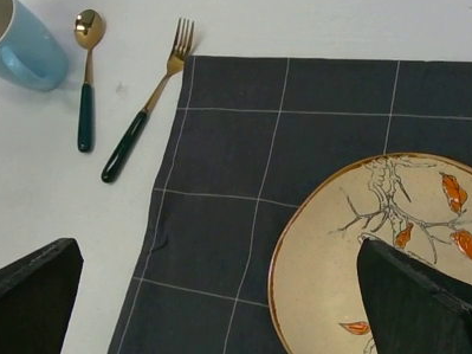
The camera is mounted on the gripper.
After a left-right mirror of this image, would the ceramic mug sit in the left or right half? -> right
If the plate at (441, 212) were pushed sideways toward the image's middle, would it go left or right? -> left
